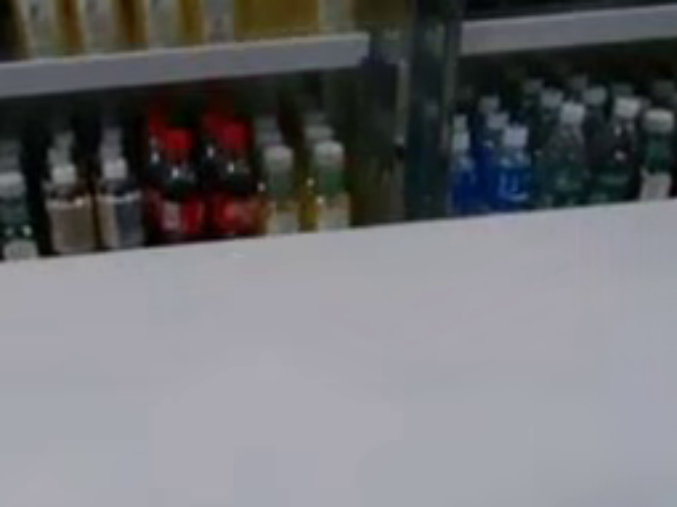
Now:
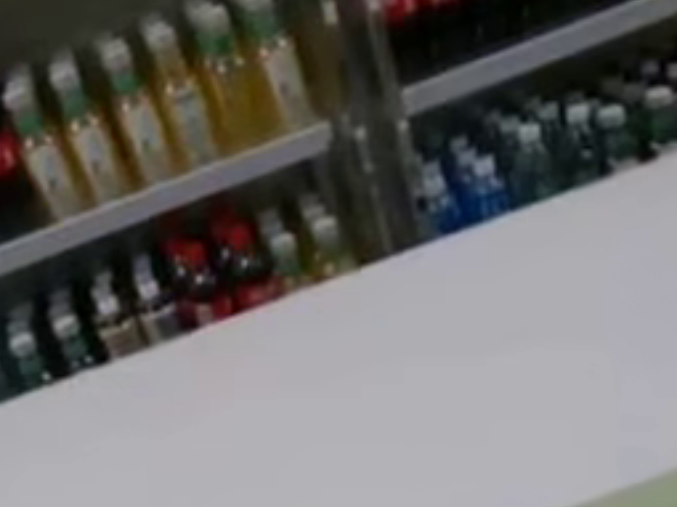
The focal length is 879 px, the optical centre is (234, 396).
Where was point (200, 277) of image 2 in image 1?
[176, 171]
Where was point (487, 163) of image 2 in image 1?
[519, 134]
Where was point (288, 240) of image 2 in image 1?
[284, 156]
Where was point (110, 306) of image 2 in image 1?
[65, 175]
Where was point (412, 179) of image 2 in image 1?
[444, 131]
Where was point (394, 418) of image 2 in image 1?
[511, 449]
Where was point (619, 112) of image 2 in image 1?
[668, 119]
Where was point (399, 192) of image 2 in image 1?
[428, 137]
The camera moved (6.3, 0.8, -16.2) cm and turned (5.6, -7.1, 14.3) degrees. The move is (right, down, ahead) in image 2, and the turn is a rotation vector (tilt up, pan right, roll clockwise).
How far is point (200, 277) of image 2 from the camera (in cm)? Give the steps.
Same point in image 1: (176, 171)
Lens distortion: small
With the camera's turn undone = (176, 171) rotated by (-5.6, 7.1, -14.3) degrees = (242, 268)
Disparity in x = 242 - 200 = 42 px
Pixels from centre = 242 - 234 = 8 px
Depth = (focal length * move right - pixels from centre * move ahead) / disparity = (879 * 6.3 - 8 * (-16.2)) / 42 = (5537.7 - (-129.6)) / 42 = 5667.3 / 42 = 134.9 cm
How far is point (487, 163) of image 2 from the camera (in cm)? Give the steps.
Same point in image 1: (519, 134)
Lens distortion: small
With the camera's turn undone = (519, 134) rotated by (-5.6, 7.1, -14.3) degrees = (568, 139)
Disparity in x = 568 - 487 = 81 px
Pixels from centre = 568 - 234 = 334 px
Depth = (focal length * move right - pixels from centre * move ahead) / disparity = (879 * 6.3 - 334 * (-16.2)) / 81 = (5537.7 - (-5410.8)) / 81 = 10948.5 / 81 = 135.2 cm
